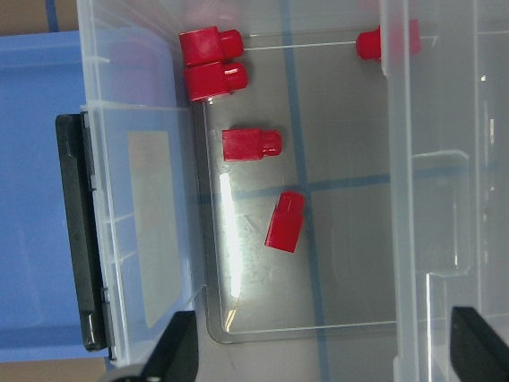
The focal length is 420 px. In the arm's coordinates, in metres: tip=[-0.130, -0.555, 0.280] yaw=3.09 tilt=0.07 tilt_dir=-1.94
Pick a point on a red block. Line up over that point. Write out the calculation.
Red block: at (285, 225)
Where the gripper would land: (298, 213)
Error right in the image ≈ -0.013 m
Error up in the image ≈ -0.011 m
Image right, in the arm's axes = (cos(yaw), sin(yaw)) = (cos(3.09), sin(3.09)) = (-0.999, 0.052)
Image up, in the arm's axes = (-sin(yaw), cos(yaw)) = (-0.052, -0.999)
Move = error right × image right + error up × image up = -0.013 × (-0.999, 0.052) + (-0.011) × (-0.052, -0.999) = (0.014, 0.010) m
New position = tip + move = (-0.130, -0.555) + (0.014, 0.010) = (-0.116, -0.545) m
Length of the move = √(0.014² + 0.010²) = 0.017 m
Lined up already (within 0.02 m)? 0.017 < 0.02, so yes
